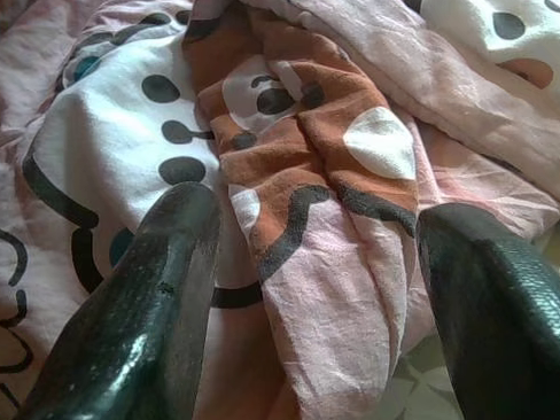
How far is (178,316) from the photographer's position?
0.064 metres

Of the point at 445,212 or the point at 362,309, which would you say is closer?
the point at 445,212

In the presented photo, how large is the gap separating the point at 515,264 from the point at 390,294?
11.3cm

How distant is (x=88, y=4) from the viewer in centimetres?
32.8

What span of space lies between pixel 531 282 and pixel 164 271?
0.051m

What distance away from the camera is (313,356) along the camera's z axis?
6.54 inches

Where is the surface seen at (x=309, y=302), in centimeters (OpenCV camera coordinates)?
(1.1, 3.4, 17.2)

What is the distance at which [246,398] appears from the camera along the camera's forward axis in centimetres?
19.6

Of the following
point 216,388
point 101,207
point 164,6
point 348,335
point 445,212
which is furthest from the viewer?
point 164,6

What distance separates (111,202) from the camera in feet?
0.720

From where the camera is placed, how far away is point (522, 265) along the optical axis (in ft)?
0.216

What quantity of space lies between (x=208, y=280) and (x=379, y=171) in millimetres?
119

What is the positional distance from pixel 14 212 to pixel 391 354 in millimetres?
197

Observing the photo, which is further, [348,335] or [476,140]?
[476,140]

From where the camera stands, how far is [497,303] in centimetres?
6.5

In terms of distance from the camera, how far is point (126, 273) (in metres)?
0.067

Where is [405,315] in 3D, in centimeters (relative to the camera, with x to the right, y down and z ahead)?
(5.0, 4.1, 18.3)

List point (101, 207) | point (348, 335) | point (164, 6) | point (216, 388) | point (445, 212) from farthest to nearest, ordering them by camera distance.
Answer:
point (164, 6)
point (101, 207)
point (216, 388)
point (348, 335)
point (445, 212)

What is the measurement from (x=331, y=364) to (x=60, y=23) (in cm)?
29.8

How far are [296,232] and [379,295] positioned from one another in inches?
1.60

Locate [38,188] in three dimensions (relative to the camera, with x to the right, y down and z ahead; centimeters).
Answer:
(-12.3, -1.1, 23.6)

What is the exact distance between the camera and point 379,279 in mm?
176

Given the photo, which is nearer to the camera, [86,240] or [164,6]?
[86,240]
